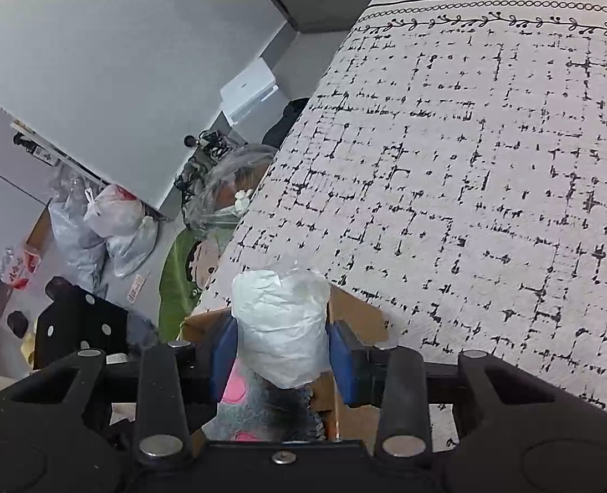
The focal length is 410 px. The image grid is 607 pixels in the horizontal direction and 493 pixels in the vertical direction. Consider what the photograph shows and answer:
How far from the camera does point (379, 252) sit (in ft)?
1.260

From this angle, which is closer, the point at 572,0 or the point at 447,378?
the point at 447,378

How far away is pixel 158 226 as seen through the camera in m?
1.454

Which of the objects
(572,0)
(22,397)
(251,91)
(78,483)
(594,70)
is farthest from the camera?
(251,91)

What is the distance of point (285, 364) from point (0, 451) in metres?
0.102

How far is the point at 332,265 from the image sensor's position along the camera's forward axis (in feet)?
1.334

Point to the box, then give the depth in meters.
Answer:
(360, 316), 0.301 meters

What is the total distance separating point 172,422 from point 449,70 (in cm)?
45.9

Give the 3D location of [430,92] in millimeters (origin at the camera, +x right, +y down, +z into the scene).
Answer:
(142, -168, 420)

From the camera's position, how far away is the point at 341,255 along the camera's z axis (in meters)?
0.406

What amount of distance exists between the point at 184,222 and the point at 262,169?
1.005 ft

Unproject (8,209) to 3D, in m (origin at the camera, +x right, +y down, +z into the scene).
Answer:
(-1.739, -0.200, 1.991)

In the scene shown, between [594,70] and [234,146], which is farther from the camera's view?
[234,146]

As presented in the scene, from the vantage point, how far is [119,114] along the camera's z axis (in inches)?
48.83

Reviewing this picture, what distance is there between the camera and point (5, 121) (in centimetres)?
181.1

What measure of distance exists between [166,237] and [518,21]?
1288 mm

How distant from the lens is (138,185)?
1365 millimetres

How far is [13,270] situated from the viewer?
1.952m

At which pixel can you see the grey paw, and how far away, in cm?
[261,406], 29.9 cm
